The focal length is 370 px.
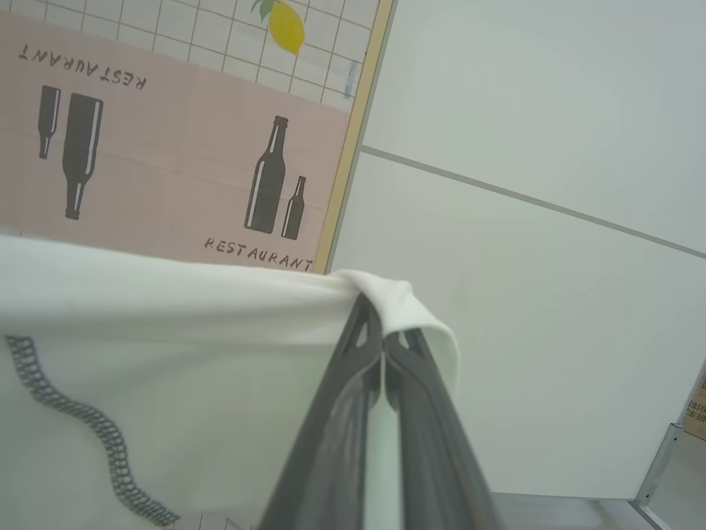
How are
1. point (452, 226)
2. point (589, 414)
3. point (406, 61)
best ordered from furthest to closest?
point (589, 414), point (452, 226), point (406, 61)

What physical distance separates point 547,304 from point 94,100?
0.98 m

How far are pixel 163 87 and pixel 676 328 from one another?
1.31 metres

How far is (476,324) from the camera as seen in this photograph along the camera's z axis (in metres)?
0.87

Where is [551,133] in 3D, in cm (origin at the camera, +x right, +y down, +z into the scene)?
(43.5, -28.8, 78.9)

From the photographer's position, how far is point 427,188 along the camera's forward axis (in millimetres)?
781

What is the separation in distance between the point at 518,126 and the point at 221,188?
2.014ft

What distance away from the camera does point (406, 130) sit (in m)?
0.75

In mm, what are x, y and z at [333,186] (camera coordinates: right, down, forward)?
(-31, -129, 617)

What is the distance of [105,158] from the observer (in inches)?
22.20

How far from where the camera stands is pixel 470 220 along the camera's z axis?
81.0 centimetres

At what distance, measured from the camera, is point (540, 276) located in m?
0.87

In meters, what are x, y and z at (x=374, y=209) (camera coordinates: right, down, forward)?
(0.046, -0.114, 0.774)

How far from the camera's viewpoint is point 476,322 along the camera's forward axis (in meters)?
0.87

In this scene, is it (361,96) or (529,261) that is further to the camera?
(529,261)

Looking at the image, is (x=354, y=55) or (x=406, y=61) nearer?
(x=354, y=55)

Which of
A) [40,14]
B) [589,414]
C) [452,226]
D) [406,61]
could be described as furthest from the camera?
[589,414]

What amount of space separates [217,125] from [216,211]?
0.13 m

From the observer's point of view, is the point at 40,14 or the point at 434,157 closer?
the point at 40,14

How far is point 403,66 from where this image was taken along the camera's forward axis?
0.71m

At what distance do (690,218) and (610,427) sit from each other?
1.989 feet

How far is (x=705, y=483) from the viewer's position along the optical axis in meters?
1.43

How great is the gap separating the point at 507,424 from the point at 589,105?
2.612 ft
